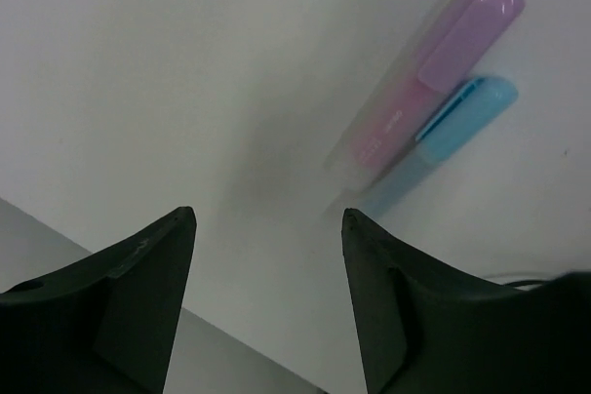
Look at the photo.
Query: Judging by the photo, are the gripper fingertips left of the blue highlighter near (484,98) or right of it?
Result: Left.
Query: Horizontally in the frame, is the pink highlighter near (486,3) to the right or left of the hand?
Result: Right.
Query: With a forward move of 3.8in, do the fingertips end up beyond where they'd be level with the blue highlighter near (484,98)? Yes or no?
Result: Yes.
